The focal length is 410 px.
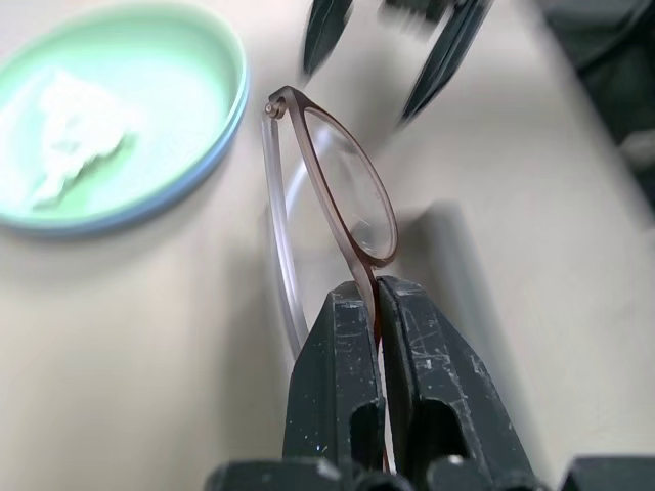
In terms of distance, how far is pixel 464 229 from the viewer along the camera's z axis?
21.7cm

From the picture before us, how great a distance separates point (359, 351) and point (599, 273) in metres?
0.194

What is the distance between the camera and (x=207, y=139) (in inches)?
10.08

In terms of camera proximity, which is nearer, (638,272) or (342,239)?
(342,239)

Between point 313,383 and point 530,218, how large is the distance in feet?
0.650

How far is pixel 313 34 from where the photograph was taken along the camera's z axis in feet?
0.666

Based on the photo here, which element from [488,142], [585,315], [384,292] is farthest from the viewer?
[488,142]

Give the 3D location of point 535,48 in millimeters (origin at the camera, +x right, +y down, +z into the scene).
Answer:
(146, -141, 280)

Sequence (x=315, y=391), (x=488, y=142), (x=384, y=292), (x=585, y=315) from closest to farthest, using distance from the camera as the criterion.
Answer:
(x=315, y=391) < (x=384, y=292) < (x=585, y=315) < (x=488, y=142)

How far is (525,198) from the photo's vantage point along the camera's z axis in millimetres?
227

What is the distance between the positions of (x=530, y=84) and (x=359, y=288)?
0.245m

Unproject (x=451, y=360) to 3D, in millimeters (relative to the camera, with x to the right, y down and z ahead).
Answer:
(21, 19, 67)

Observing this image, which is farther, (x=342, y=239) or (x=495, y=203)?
(x=495, y=203)

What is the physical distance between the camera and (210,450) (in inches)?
7.12

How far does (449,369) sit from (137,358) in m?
0.184

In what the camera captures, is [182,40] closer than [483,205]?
No

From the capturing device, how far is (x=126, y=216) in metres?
0.227

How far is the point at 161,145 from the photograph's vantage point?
0.253m

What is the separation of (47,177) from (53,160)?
0.015 meters

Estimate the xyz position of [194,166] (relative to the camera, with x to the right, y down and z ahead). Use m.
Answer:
(-0.078, -0.048, 0.235)

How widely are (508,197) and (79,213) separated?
24.7 centimetres

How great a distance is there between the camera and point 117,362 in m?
0.203

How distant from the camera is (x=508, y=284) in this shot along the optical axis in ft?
0.668
